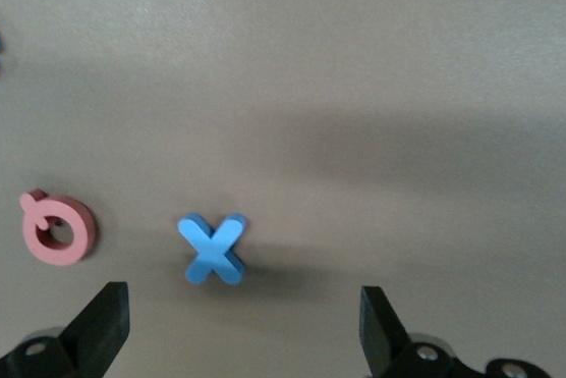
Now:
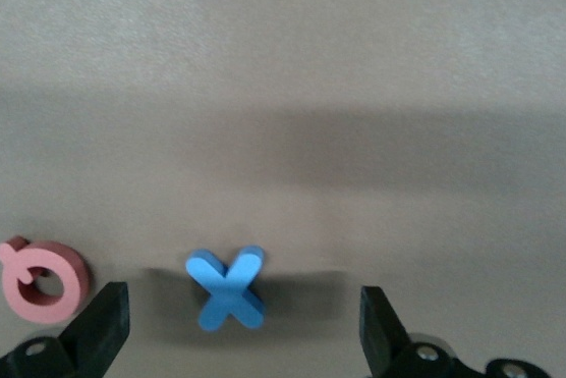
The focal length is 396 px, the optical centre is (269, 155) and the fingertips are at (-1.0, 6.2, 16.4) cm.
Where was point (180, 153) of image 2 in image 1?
[180, 128]
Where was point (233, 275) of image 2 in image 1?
[218, 237]
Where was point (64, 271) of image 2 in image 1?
[75, 222]
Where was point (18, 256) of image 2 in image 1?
[38, 205]
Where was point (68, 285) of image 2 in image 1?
[78, 234]
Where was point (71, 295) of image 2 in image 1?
[80, 243]
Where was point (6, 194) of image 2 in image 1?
[30, 152]
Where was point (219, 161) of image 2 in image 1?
[213, 138]
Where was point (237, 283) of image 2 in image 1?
[220, 245]
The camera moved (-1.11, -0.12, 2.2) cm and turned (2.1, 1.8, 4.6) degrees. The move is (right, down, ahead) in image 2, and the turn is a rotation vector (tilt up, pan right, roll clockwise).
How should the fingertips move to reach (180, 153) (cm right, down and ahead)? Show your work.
In image 1: (180, 128)
Lens distortion: small
With the camera's turn undone = (180, 128) rotated by (-2.1, -1.8, -4.6) degrees = (166, 150)
Disparity in x = 166 - 180 = -14 px
Pixels from centre = 166 - 269 = -103 px
Depth = (focal length × move right - pixels from centre × move ahead) / disparity = (396 × (-1.11) - (-103) × 2.2) / (-14) = (-439.56 - (-226.6)) / (-14) = -212.96 / (-14) = 15.2 cm
Right of the camera = (x - centre x) × depth / focal length = (180 - 269) × 15.2 / 396 = -3.4 cm
Down from the camera = (y - centre y) × depth / focal length = (153 - 155) × 15.2 / 396 = -0.1 cm
From the fingertips = (right, down, depth) - fingertips = (-3.4, -0.1, 15.2) - (-1.0, 6.2, 16.4) = (-2.4, -6.3, -1.2) cm
Between the fingers? no
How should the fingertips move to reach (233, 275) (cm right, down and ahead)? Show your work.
In image 1: (218, 237)
Lens distortion: small
With the camera's turn undone = (218, 237) rotated by (-2.1, -1.8, -4.6) degrees = (212, 257)
Disparity in x = 212 - 233 = -21 px
Pixels from centre = 212 - 269 = -57 px
Depth = (focal length × move right - pixels from centre × move ahead) / disparity = (396 × (-1.11) - (-57) × 2.2) / (-21) = (-439.56 - (-125.4)) / (-21) = -314.16 / (-21) = 15.0 cm
Right of the camera = (x - centre x) × depth / focal length = (233 - 269) × 15.0 / 396 = -1.4 cm
Down from the camera = (y - centre y) × depth / focal length = (275 - 155) × 15.0 / 396 = 4.5 cm
From the fingertips = (right, down, depth) - fingertips = (-1.4, 4.5, 15.0) - (-1.0, 6.2, 16.4) = (-0.4, -1.7, -1.4) cm
Between the fingers? maybe
